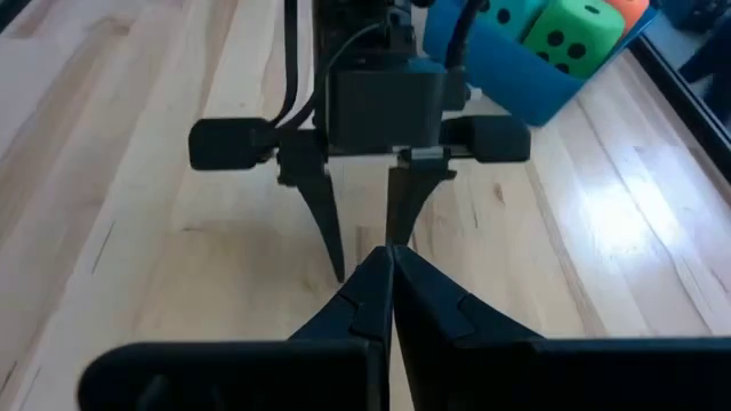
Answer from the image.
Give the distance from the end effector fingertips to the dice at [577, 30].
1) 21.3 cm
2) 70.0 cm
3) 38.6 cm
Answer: 3
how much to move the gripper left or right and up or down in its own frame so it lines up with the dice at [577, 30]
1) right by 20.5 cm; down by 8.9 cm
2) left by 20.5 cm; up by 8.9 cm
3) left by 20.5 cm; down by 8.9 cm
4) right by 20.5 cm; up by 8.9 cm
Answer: 4
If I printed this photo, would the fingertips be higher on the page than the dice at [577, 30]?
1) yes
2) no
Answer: 2
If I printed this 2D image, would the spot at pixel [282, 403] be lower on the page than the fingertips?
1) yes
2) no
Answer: 1
